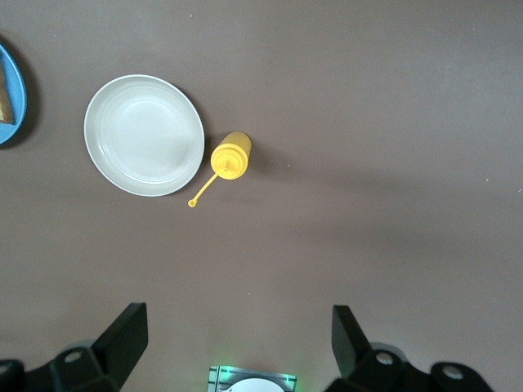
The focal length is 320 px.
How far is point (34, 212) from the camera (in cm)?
58.9
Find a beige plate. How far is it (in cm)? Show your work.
Position in the image: (143, 135)
Opposite edges: (99, 90), (190, 180)
Size in the image = sqrt((190 - 99)**2 + (180 - 90)**2) = 128 px
Physical size ~ 19.9 cm
Depth = focal length * physical size / size in the image = 320 * 19.9 / 128 = 49.8 cm
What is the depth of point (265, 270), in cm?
61.9
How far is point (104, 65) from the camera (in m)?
0.506
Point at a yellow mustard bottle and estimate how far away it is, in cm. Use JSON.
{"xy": [230, 155], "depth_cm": 39.5}
